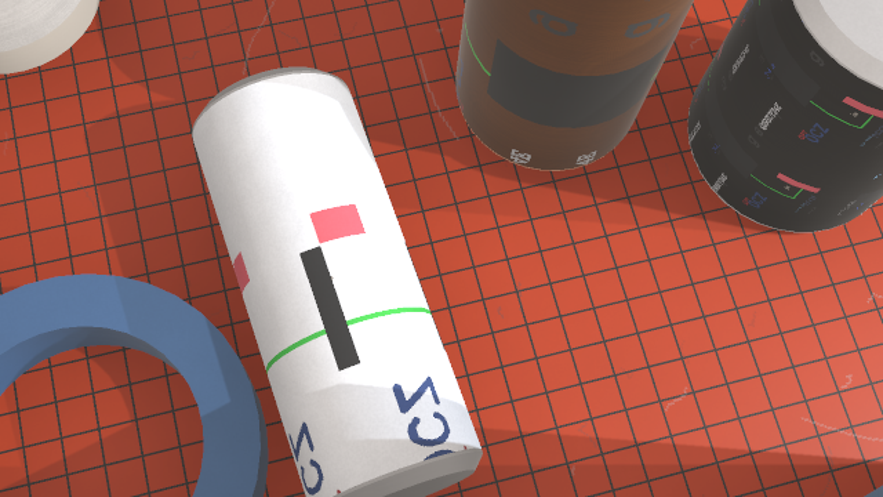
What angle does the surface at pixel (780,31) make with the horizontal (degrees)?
90°

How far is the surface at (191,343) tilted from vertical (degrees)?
90°

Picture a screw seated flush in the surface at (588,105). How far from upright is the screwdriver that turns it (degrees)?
90°

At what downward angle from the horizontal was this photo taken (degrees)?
71°

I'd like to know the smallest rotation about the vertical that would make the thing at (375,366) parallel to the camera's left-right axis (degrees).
70°

